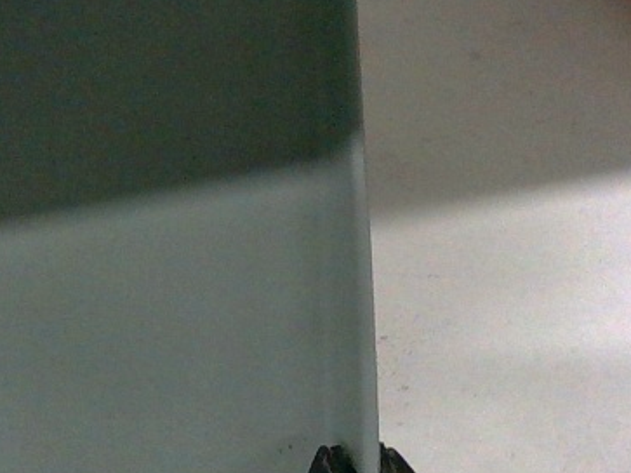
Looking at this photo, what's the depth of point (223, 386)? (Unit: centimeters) The distance from the camera to point (223, 386) is 11.3 centimeters.
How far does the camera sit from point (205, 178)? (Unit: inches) From the lens, point (205, 178) is about 5.4 inches away.
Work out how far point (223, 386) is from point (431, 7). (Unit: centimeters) The estimated distance from point (431, 7) to point (223, 386) is 27.4 centimeters.
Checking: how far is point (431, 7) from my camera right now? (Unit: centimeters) In this image, the depth of point (431, 7) is roughly 34.3 centimeters.
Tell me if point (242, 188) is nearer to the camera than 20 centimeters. yes
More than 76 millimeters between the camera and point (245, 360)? yes
